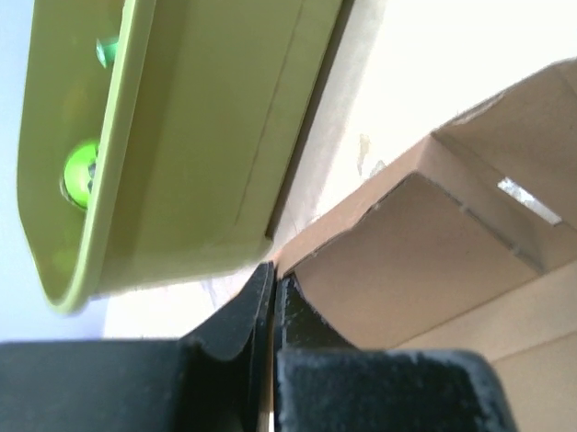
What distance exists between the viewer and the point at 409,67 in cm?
24.7

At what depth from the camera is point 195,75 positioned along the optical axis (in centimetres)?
20.8

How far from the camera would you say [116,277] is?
232mm

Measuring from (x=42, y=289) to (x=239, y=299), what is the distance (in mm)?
229

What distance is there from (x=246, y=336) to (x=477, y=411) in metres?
0.06

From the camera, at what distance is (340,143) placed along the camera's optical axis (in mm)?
286

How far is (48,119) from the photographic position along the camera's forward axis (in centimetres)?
38.5

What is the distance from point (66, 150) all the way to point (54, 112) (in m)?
0.04

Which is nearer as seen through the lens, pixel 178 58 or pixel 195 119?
pixel 178 58

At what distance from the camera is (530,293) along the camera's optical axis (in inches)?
7.27

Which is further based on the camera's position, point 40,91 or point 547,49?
point 40,91

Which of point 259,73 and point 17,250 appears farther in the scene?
point 17,250

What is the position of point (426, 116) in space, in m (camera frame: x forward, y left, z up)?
(0.237, -0.092, 0.067)

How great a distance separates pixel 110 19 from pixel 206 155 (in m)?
0.27

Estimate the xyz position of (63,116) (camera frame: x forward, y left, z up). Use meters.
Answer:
(0.392, 0.245, 0.109)

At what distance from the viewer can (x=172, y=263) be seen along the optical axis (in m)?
0.26

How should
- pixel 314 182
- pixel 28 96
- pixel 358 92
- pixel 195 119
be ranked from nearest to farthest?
pixel 195 119 → pixel 358 92 → pixel 314 182 → pixel 28 96

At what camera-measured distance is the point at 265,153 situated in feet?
0.90

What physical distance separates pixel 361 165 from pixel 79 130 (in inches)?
12.82

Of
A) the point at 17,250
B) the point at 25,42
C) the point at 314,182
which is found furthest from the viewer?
the point at 17,250

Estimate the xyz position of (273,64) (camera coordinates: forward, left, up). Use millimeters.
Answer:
(245, 10, 103)

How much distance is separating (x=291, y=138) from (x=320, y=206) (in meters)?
0.06

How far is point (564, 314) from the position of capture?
0.576ft
